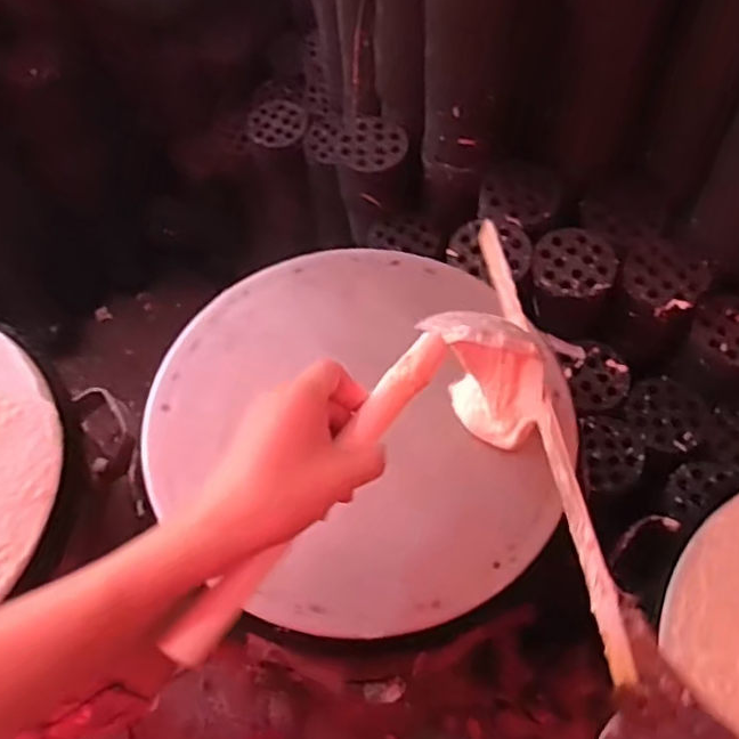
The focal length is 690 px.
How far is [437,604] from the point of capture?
20.78 inches

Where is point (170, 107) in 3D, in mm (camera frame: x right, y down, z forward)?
(-388, -512, 1448)

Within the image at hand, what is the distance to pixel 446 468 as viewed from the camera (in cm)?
59.7

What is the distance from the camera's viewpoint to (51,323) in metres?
1.52

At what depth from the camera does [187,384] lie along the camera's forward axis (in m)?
0.64

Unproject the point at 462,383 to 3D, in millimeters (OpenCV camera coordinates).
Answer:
(85, 15, 619)

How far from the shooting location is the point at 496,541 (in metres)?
0.56

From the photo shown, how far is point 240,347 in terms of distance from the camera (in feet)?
2.14

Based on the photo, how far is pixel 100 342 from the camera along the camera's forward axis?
1.61m

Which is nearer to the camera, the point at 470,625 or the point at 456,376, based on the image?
the point at 456,376

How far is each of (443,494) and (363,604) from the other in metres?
0.12

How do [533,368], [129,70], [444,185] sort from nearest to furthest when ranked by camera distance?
[533,368], [444,185], [129,70]

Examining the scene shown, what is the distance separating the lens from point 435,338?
1.453ft

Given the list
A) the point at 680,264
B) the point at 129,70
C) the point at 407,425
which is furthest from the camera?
the point at 129,70

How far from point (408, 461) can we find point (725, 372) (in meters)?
0.42

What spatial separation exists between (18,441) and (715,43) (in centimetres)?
76.4

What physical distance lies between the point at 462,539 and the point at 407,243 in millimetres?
515

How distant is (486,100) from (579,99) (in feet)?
0.37

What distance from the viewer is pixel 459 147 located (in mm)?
886

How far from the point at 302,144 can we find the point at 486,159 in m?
0.39

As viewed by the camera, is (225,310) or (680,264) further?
(680,264)

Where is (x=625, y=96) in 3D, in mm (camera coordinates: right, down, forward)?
(301, -315, 819)

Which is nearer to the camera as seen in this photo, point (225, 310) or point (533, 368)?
point (533, 368)
